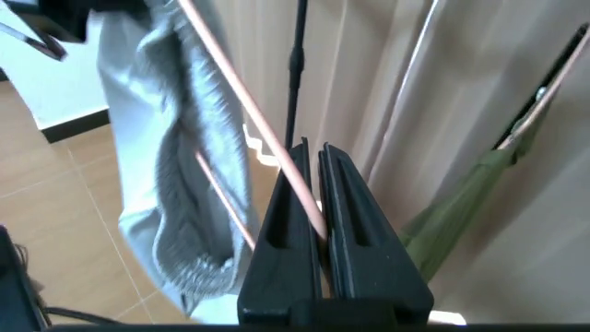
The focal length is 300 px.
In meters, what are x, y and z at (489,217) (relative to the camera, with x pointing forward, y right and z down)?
(0.727, 0.485, 0.125)

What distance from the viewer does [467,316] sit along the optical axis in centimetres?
97.3

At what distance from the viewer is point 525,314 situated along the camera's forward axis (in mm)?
791

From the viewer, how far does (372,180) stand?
973 mm

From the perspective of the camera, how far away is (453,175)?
0.738 metres

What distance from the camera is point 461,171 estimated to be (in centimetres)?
71.6

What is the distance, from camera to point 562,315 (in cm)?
71.1

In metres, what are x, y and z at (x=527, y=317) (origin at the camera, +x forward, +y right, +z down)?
(0.791, 0.632, 0.408)

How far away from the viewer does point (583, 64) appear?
0.463m

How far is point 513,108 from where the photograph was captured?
1.850ft

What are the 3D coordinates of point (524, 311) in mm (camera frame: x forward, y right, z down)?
(792, 623, 392)

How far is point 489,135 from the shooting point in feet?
2.039
